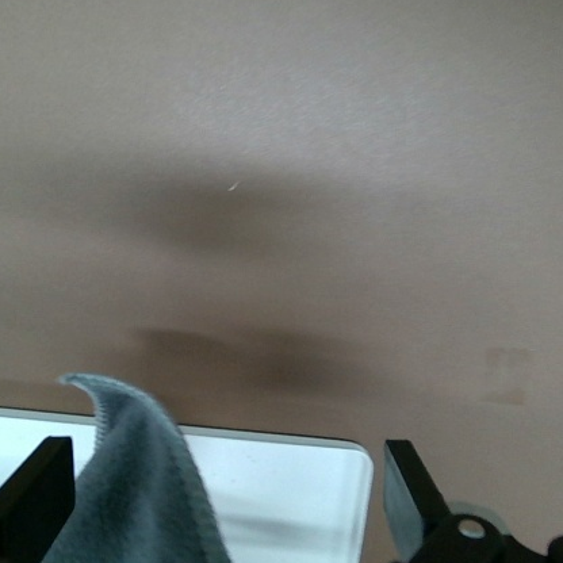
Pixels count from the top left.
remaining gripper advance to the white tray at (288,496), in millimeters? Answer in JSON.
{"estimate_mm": 94}
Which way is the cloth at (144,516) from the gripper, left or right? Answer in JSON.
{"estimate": "left"}
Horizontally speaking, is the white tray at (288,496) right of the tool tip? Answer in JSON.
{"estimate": true}
